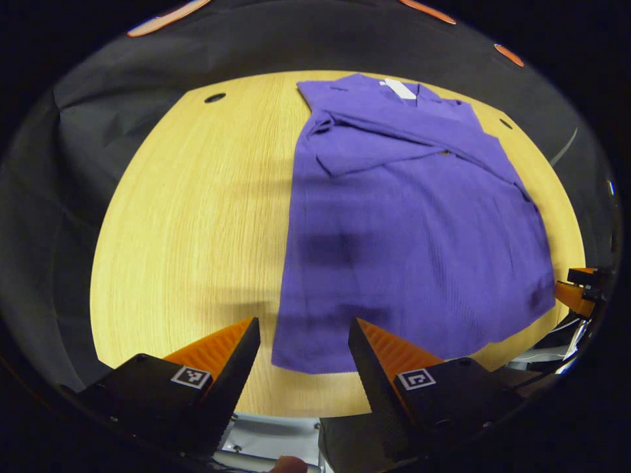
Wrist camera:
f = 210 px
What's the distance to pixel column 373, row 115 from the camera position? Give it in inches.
11.9in
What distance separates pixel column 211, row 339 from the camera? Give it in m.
0.100m
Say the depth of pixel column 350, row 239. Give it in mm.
213mm
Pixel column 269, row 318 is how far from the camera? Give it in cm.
18.6cm
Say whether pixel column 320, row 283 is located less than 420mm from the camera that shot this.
yes
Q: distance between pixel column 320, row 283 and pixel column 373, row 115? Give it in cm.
32.7cm
